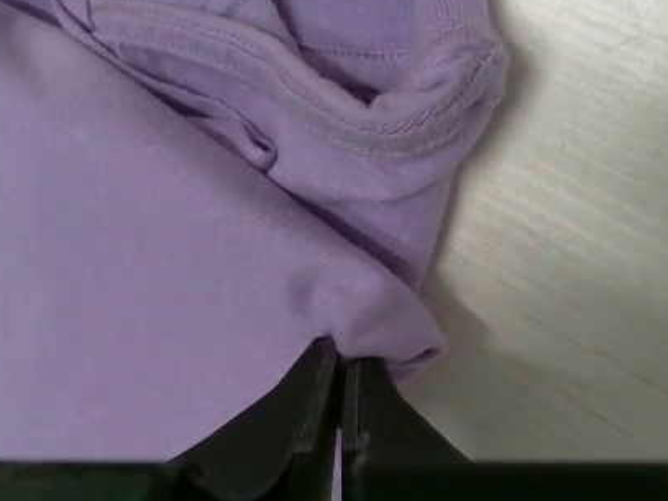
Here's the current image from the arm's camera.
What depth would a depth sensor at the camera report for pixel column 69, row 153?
0.185 m
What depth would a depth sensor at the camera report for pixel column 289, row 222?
0.157 m
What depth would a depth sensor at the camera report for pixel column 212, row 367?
0.180 m
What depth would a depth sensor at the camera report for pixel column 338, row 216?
0.157 m
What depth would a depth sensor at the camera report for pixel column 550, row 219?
0.137 m
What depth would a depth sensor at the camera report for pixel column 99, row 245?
0.191 m
